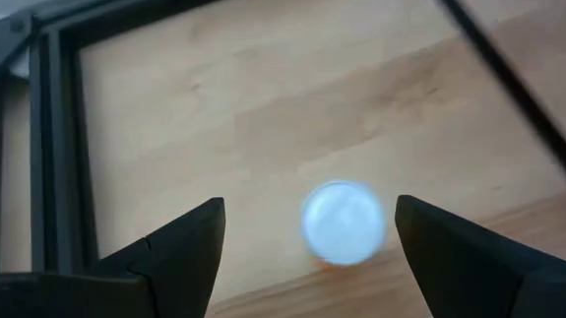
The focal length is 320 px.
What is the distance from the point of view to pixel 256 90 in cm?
19.3

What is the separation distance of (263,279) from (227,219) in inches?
1.37

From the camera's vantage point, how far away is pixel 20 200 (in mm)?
180

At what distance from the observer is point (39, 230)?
154mm

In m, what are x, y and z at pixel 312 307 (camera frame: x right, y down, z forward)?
(0.013, 0.068, 0.145)

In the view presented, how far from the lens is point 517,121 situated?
0.559 ft

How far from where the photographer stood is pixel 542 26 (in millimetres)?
193

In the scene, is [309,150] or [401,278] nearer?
[401,278]

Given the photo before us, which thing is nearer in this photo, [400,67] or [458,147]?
[458,147]

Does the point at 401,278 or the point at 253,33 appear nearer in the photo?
the point at 401,278

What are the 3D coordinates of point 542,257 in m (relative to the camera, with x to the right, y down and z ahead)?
(0.052, 0.020, 0.064)

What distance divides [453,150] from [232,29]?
15.6cm

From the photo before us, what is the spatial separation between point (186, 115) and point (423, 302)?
158mm

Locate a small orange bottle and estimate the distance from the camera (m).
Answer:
(344, 222), 0.099 m

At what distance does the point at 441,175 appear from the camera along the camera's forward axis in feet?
0.53

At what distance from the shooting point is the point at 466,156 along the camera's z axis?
0.17 m

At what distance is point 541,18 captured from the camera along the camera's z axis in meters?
0.20

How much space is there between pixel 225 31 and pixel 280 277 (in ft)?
0.52
